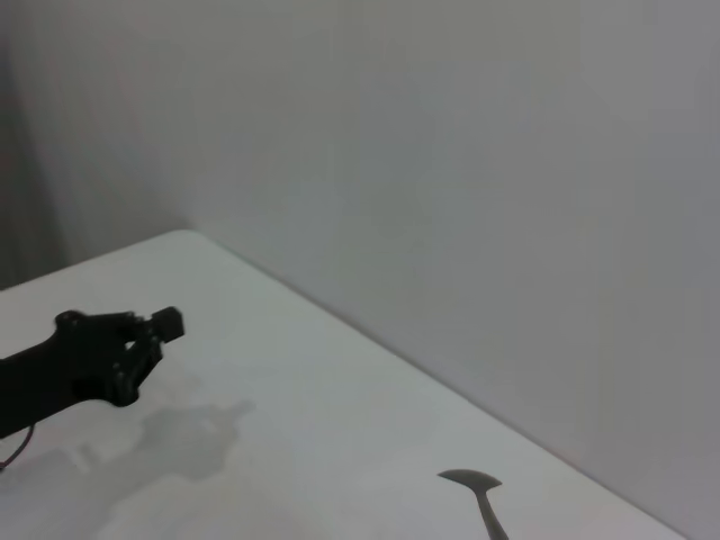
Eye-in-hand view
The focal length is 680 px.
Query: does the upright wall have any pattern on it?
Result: no, it looks plain and smooth with no clear pattern.
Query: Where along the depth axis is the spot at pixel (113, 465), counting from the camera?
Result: 52.8 cm
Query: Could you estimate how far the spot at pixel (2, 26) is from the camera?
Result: 106.2 cm
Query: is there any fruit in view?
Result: no, none
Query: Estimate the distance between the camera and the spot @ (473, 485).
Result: 52.0 cm
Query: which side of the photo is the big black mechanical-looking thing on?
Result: the left side
